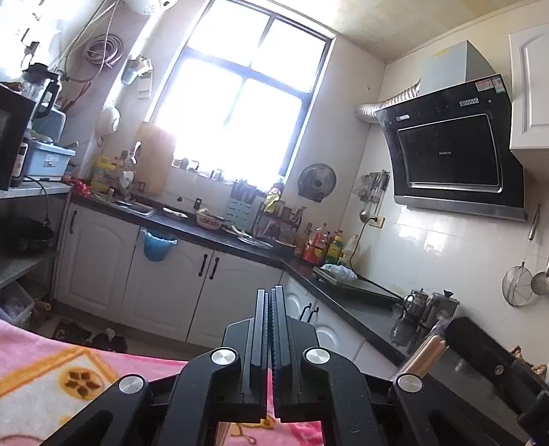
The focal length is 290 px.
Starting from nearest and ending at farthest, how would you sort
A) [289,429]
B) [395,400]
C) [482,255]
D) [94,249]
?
1. [395,400]
2. [289,429]
3. [482,255]
4. [94,249]

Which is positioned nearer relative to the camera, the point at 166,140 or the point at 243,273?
the point at 243,273

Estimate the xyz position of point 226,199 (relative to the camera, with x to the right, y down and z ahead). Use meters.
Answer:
(-0.346, -0.166, 2.078)

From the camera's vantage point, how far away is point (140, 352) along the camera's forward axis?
139.0 centimetres

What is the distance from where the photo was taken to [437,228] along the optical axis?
4.599ft

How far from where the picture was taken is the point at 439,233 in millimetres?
1373

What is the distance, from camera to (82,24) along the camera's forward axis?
112.1cm

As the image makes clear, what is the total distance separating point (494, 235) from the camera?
1.04 metres

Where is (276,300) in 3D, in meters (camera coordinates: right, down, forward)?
(0.001, 0.029, 0.109)

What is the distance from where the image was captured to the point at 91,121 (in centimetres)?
147.3

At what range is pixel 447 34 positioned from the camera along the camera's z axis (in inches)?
62.45

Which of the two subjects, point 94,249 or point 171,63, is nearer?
point 94,249

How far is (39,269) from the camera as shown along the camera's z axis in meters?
1.19

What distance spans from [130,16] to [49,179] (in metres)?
1.22

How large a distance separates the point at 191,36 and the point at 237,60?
1.469 ft

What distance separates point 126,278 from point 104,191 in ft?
1.85

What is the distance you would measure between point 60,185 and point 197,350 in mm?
1188

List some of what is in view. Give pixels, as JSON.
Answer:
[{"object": "pink blanket", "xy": [3, 403]}]
